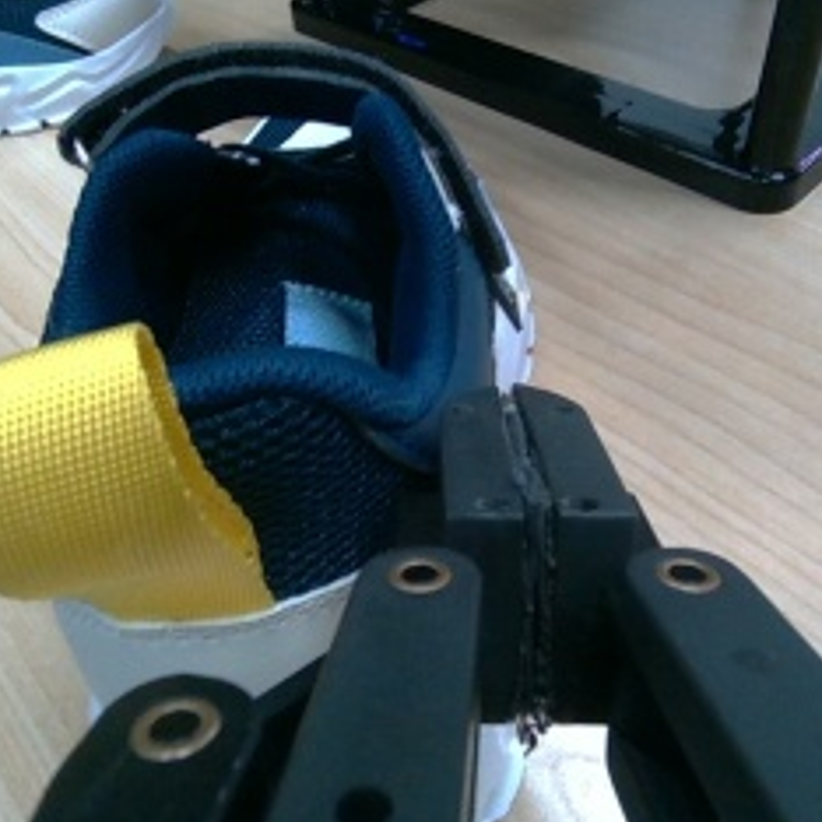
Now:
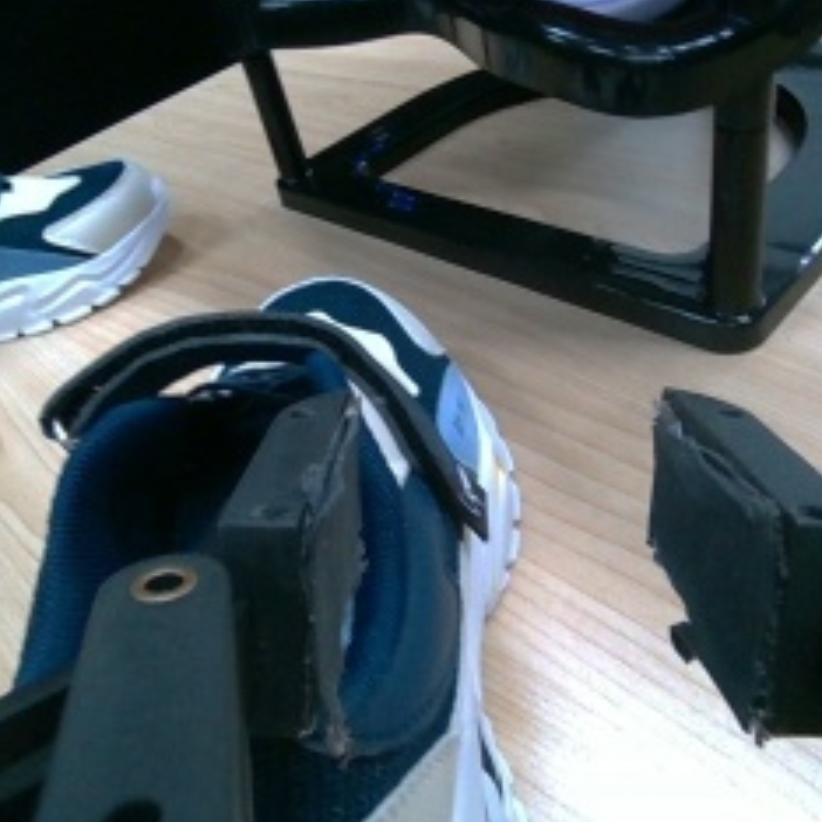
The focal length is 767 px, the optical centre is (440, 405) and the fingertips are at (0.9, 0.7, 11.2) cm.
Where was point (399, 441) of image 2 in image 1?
[446, 200]
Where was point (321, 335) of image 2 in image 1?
[376, 78]
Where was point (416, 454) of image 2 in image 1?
[465, 215]
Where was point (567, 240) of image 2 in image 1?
[599, 85]
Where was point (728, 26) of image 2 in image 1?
out of view
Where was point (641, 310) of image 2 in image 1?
[670, 161]
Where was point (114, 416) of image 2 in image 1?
[143, 138]
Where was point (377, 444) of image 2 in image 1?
[435, 187]
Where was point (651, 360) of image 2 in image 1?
[677, 212]
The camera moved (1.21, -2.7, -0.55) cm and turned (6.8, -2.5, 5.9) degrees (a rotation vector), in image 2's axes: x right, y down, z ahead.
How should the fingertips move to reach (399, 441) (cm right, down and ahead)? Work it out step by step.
In image 1: (446, 200)
Lens distortion: small
With the camera's turn undone = (446, 200) rotated by (-6.8, 2.5, -5.9) degrees = (463, 293)
Shift in y = 293 - 441 = -148 px
Pixels from centre = 293 - 405 = -112 px
Depth = (focal length * move down - pixels from centre * move ahead) / shift = (767 * (-2.7) - (-112) * (-0.55)) / (-148) = (-2070.9 - 61.6) / (-148) = -2132.5 / (-148) = 14.4 cm
Right of the camera = (x - centre x) * depth / focal length = (399 - 440) * 14.4 / 767 = -0.8 cm
Down from the camera = (y - centre y) * depth / focal length = (441 - 405) * 14.4 / 767 = 0.7 cm
Offset = (right, down, depth) - fingertips = (-0.8, 0.7, 14.4) - (0.9, 0.7, 11.2) = (-1.7, 0.0, 3.2) cm
Between the fingers? no
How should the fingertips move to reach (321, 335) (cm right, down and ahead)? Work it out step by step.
In image 1: (376, 78)
Lens distortion: small
With the camera's turn undone = (376, 78) rotated by (-6.8, 2.5, -5.9) degrees = (384, 188)
Shift in y = 188 - 335 = -147 px
Pixels from centre = 188 - 405 = -217 px
Depth = (focal length * move down - pixels from centre * move ahead) / shift = (767 * (-2.7) - (-217) * (-0.55)) / (-147) = (-2070.9 - 119.35) / (-147) = -2190.25 / (-147) = 14.9 cm
Right of the camera = (x - centre x) * depth / focal length = (321 - 440) * 14.9 / 767 = -2.3 cm
Down from the camera = (y - centre y) * depth / focal length = (335 - 405) * 14.9 / 767 = -1.4 cm
Offset = (right, down, depth) - fingertips = (-2.3, -1.4, 14.9) - (0.9, 0.7, 11.2) = (-3.2, -2.1, 3.7) cm
Between the fingers? no
